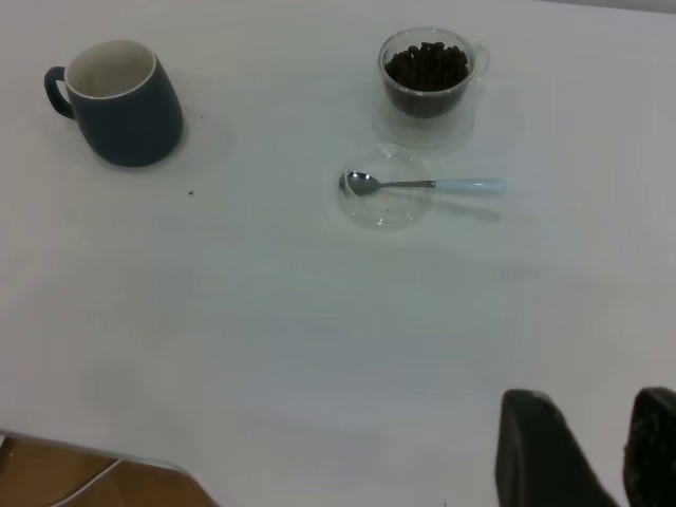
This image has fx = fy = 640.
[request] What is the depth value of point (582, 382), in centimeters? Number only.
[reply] 48
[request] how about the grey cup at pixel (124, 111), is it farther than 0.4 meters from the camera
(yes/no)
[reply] Yes.
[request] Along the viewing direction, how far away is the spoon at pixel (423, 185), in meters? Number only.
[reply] 0.58
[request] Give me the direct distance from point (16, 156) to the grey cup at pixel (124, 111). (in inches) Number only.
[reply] 6
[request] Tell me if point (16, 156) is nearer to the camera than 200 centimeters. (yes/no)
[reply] Yes.
